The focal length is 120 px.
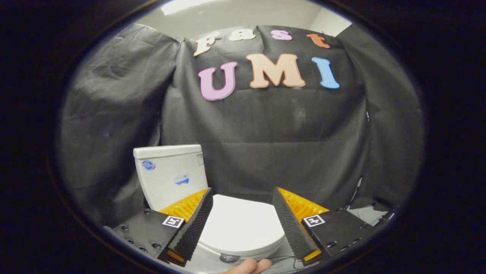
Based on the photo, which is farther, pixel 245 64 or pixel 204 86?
pixel 204 86

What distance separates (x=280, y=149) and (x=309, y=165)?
0.225m

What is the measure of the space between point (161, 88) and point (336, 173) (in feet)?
4.866

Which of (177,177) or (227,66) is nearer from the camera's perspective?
(177,177)

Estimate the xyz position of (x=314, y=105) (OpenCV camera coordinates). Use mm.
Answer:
(428, -263, 663)

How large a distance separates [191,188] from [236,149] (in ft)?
1.225

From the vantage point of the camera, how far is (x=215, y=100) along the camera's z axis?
30.42 inches

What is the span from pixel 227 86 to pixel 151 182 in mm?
742

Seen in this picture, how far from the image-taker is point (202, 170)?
615mm

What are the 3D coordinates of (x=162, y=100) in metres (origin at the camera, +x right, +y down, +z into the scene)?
(-0.684, -0.387, 0.796)

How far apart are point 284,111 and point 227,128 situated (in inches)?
14.68

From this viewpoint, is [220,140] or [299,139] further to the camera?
[220,140]

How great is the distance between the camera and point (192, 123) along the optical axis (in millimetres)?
806

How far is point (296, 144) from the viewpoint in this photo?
705mm

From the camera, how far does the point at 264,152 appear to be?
0.730m

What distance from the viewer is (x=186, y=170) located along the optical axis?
1.691ft

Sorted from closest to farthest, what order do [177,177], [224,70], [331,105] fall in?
1. [177,177]
2. [331,105]
3. [224,70]

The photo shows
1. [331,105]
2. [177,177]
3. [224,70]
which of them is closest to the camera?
[177,177]

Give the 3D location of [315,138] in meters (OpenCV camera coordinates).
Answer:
(0.427, -0.023, 0.691)

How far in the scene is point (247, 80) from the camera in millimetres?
696

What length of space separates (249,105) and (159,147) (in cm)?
56.2

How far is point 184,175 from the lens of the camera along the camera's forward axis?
1.645 ft

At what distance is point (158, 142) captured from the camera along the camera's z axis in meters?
0.748
